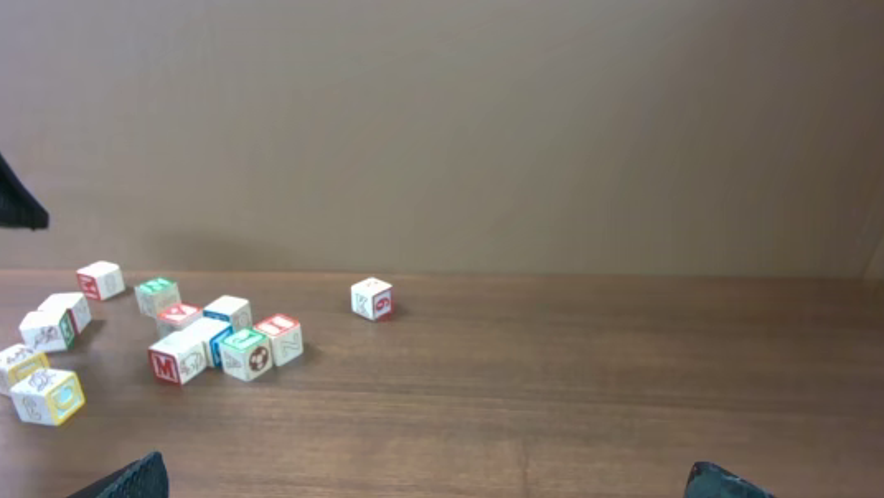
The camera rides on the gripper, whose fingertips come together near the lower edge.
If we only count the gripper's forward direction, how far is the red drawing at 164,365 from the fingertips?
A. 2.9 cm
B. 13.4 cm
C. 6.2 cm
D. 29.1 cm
D
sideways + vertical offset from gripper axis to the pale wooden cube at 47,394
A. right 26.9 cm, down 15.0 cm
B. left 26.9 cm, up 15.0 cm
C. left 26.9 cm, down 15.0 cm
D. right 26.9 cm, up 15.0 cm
C
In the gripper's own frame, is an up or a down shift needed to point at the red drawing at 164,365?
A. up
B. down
B
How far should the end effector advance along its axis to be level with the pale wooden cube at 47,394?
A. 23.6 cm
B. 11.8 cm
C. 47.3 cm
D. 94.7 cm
A
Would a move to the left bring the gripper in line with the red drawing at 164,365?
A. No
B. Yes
B
